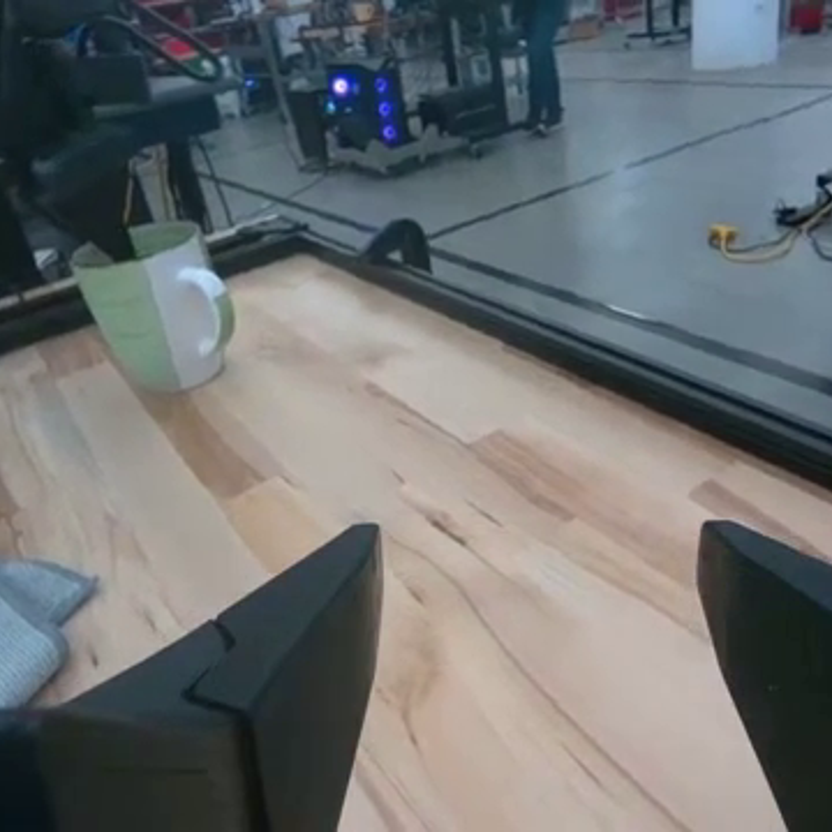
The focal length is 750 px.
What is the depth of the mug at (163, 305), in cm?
52.0
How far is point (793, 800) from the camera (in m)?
0.082
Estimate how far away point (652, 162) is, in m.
4.176
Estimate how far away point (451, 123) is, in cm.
477.7
